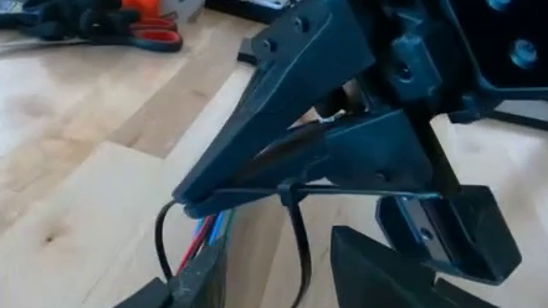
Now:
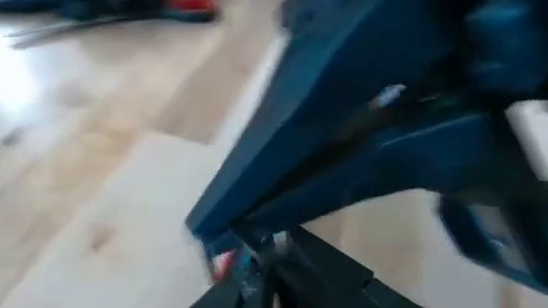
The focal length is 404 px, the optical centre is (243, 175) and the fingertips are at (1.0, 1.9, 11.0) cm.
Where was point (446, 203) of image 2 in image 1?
[381, 202]
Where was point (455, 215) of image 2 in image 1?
[386, 212]
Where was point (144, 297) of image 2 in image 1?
[91, 286]
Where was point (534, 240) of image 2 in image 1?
[451, 231]
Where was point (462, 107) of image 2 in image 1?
[390, 109]
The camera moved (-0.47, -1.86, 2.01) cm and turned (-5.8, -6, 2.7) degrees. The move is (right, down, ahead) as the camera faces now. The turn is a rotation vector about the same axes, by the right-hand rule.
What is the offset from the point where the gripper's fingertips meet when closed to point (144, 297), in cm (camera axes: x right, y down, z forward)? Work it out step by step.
Same point in image 1: (91, 286)
Lens distortion: small
Corrected for the turn = (91, 286) rotated by (5.8, 6, -2.7) degrees = (145, 246)
Shift in y = 246 - 297 = -51 px
Pixels from centre = 246 - 175 = 71 px
Depth = (focal length * move down - pixels from centre * move ahead) / shift = (404 * (-1.86) - 71 * 2.01) / (-51) = (-751.44 - 142.71) / (-51) = -894.15 / (-51) = 17.5 cm
Right of the camera = (x - centre x) * depth / focal length = (144 - 243) * 17.5 / 404 = -4.3 cm
Down from the camera = (y - centre y) * depth / focal length = (297 - 175) * 17.5 / 404 = 5.3 cm
From the fingertips = (right, down, depth) - fingertips = (-4.3, 5.3, 17.5) - (1.0, 1.9, 11.0) = (-5.3, 3.4, 6.5) cm
Would closing now pinch that exact spot? no
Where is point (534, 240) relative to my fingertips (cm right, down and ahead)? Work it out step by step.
Same point in image 1: (451, 231)
Lens distortion: small
Corrected for the turn = (451, 231) rotated by (5.8, 6, -2.7) degrees = (507, 181)
Shift in y = 181 - 240 = -59 px
Pixels from centre = 181 - 175 = 6 px
Depth = (focal length * move down - pixels from centre * move ahead) / shift = (404 * (-1.86) - 6 * 2.01) / (-59) = (-751.44 - 12.06) / (-59) = -763.5 / (-59) = 12.9 cm
Right of the camera = (x - centre x) * depth / focal length = (534 - 243) * 12.9 / 404 = 9.3 cm
Down from the camera = (y - centre y) * depth / focal length = (240 - 175) * 12.9 / 404 = 2.1 cm
From the fingertips = (right, down, depth) - fingertips = (9.3, 2.1, 12.9) - (1.0, 1.9, 11.0) = (8.3, 0.2, 1.9) cm
Would closing now pinch that exact spot? no
